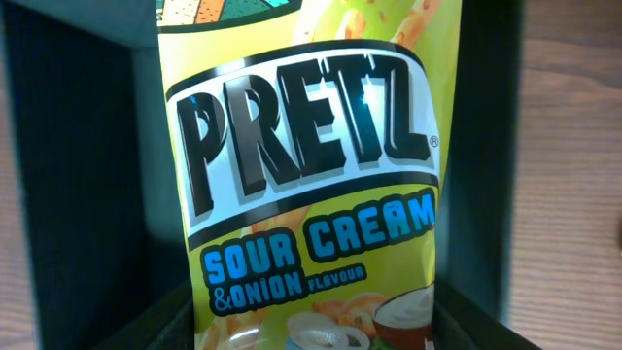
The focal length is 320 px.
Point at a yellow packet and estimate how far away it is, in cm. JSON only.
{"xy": [309, 82], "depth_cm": 6.8}
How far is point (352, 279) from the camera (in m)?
0.066
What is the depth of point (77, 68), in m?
0.157
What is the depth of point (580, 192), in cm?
16.6
